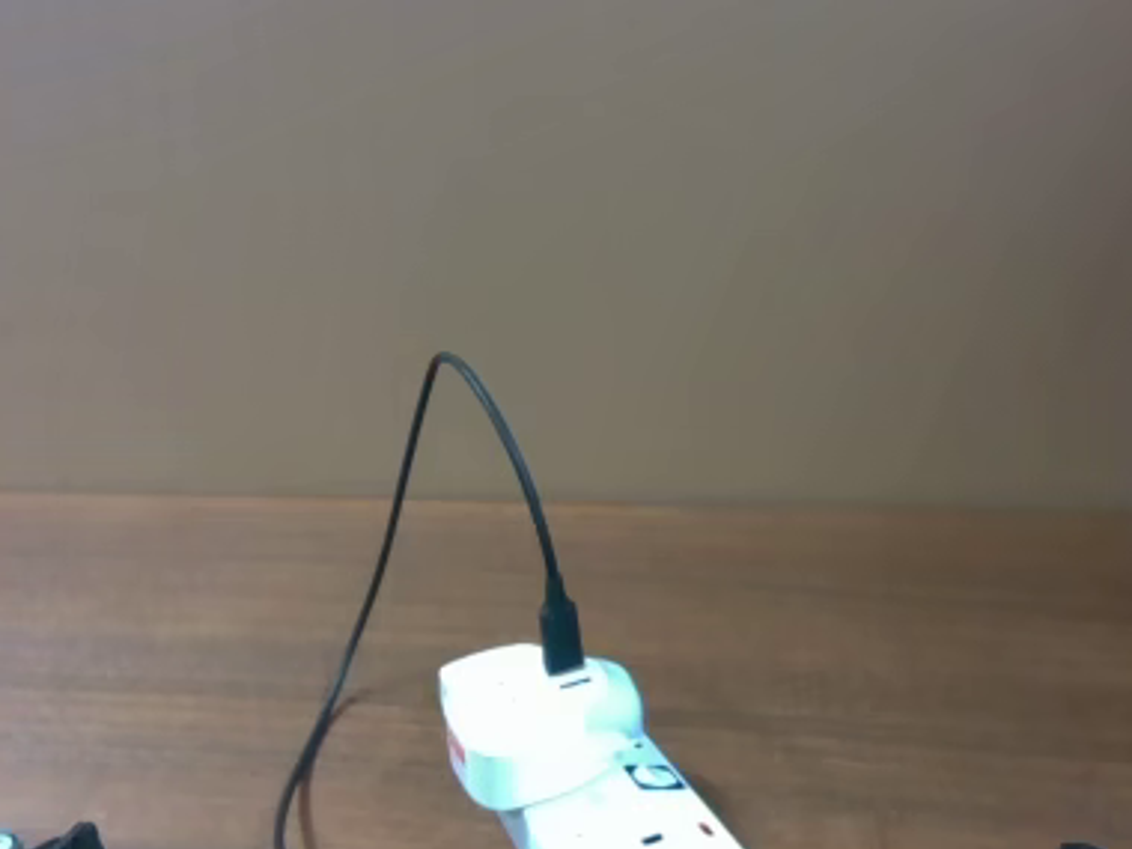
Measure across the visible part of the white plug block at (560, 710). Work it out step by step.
True span ≈ 7.1 cm
Endpoints: (447, 748), (633, 686)
Span in pixels = √((633 − 447)² + (748 − 686)²) = 196 px
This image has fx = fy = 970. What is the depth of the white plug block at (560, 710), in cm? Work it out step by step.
Depth = focal length × true span ÷ span in pixels = 970 × 7.1 ÷ 196 = 35.1 cm
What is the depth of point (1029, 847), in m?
0.354
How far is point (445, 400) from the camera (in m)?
0.637
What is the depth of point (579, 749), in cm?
34.2
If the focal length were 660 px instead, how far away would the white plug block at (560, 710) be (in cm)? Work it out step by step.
Depth = focal length × true span ÷ span in pixels = 660 × 7.1 ÷ 196 = 23.9 cm
